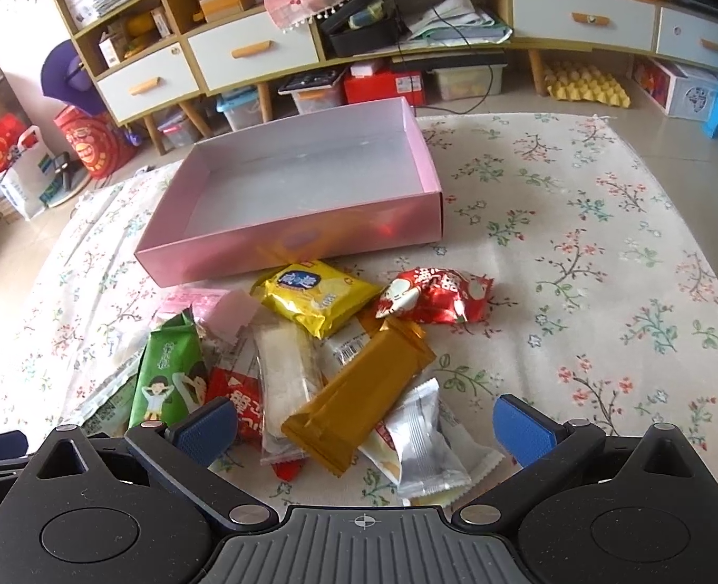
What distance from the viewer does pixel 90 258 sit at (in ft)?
1.34

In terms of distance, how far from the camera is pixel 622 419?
7.65 inches

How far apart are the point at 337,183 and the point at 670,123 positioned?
1.20 metres

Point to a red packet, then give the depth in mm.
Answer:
(436, 296), 253 mm

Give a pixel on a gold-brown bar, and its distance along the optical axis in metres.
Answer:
(359,393), 0.211 metres

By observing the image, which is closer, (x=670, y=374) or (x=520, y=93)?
(x=670, y=374)

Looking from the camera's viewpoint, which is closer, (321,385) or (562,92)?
(321,385)

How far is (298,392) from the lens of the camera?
22.1cm

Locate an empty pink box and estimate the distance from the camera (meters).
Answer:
(291, 241), 0.290 meters

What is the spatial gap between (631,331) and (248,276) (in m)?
0.30

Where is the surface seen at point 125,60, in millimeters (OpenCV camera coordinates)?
(-741, -739, 927)

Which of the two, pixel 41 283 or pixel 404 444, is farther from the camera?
pixel 41 283

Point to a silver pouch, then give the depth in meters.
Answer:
(423, 447), 0.188 meters

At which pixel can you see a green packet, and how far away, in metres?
[168, 378], 0.205 metres

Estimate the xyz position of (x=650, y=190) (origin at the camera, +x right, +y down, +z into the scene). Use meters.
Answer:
(0.285, -0.102, 0.300)

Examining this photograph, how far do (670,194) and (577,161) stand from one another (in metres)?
0.66

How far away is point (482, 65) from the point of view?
94.2 centimetres

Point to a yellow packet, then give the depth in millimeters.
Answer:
(315,294), 268 millimeters

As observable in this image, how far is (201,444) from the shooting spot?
0.10 m

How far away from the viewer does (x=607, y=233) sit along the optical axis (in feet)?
0.93

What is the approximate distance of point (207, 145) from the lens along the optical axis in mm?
414

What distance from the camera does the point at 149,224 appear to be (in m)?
0.31

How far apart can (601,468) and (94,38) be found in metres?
1.51
